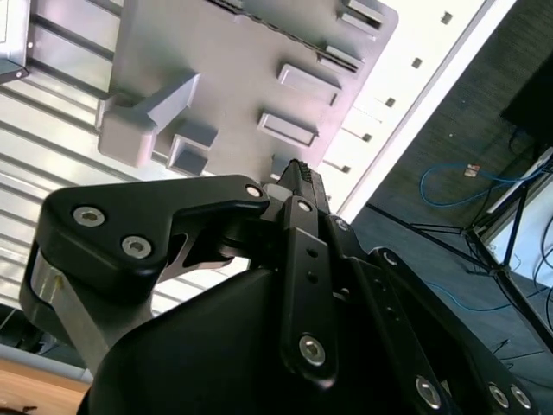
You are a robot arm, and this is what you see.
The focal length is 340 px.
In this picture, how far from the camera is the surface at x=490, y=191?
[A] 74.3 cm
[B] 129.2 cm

B

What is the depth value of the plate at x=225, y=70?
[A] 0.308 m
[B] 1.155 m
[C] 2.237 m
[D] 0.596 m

A

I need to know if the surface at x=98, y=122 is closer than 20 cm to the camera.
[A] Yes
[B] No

B

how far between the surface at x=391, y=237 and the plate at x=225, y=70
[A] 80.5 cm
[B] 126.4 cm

B

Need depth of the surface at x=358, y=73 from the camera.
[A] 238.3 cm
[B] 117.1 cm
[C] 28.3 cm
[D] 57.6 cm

C

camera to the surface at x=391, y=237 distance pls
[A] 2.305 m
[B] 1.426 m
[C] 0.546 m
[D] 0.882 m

B

